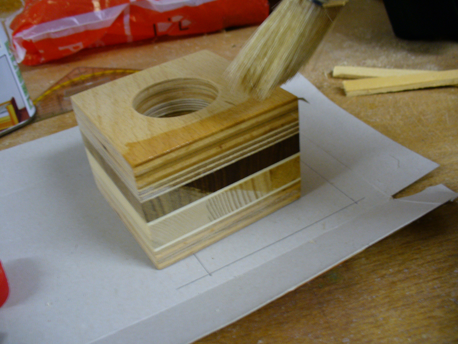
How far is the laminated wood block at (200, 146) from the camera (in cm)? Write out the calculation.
Edges: (93, 177), (297, 102)
True span ≈ 11.0 cm
Span in the image = √((297 - 93)² + (177 - 102)²) = 217 px
Focal length ≈ 490 px
Depth = focal length × true span / span in the image = 490 × 11.0 / 217 = 24.8 cm
